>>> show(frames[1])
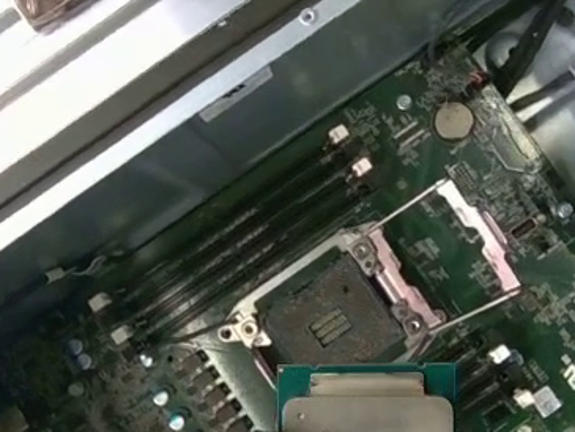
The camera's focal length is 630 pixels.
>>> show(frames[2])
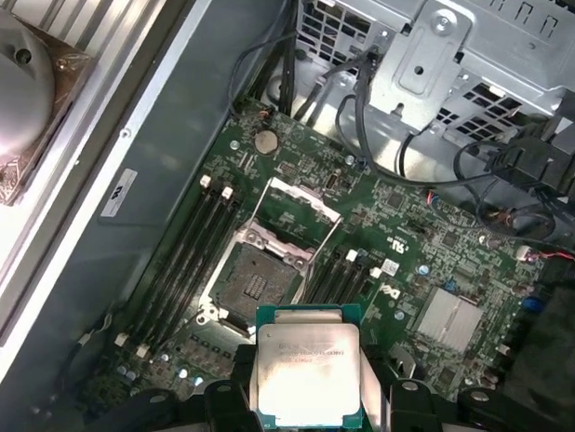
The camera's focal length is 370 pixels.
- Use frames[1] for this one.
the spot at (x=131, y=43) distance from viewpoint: 36.8 cm.
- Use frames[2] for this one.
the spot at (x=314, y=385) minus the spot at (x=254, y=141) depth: -16.8 cm.
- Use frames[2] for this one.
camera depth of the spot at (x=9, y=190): 33.1 cm.
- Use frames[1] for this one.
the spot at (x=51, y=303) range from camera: 32.9 cm.
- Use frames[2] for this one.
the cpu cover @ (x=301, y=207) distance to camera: 32.0 cm.
